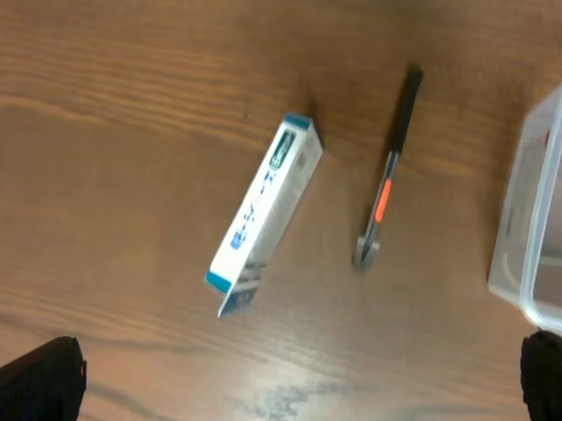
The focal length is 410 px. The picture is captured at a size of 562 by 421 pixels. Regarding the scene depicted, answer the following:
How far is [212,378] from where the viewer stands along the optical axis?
36.0 cm

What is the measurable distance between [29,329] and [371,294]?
1.006ft

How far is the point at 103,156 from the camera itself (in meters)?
0.395

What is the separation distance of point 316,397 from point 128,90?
12.80 inches

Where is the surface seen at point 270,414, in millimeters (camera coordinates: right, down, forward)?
(-8, 172, 349)

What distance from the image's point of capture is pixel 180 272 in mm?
374

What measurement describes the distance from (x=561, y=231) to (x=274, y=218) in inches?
9.57

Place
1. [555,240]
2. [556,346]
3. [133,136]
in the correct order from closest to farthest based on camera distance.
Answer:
[556,346] → [555,240] → [133,136]

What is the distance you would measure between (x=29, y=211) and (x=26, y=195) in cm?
1.5

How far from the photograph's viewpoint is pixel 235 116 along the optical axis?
0.381 metres

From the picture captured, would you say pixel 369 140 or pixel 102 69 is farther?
pixel 102 69

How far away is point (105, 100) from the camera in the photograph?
401 mm

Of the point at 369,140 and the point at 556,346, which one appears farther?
the point at 369,140

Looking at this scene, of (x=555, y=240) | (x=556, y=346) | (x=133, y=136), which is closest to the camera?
(x=556, y=346)

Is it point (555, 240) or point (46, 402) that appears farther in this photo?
point (555, 240)

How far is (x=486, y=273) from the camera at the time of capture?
0.336 meters

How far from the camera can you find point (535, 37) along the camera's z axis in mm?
350

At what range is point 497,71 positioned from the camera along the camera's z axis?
0.352 m

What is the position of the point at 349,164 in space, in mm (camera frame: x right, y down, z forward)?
(61, -41, 362)

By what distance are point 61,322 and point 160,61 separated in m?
0.255

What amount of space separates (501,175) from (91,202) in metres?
0.368

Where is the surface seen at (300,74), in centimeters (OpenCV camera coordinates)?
(1.8, -12.5, 37.7)

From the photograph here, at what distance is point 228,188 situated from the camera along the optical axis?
0.375 metres
